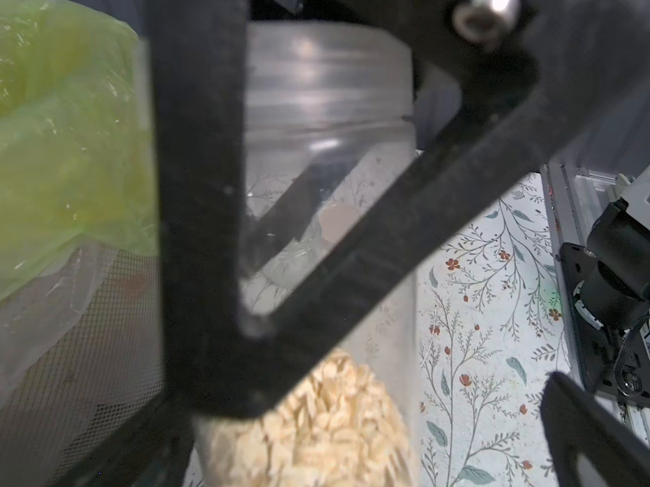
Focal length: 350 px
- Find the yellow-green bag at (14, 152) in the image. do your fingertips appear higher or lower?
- lower
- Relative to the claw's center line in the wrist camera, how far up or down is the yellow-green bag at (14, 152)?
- up by 4.1 cm
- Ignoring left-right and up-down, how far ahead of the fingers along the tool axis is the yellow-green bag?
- ~6.4 cm
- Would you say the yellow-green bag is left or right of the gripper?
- left
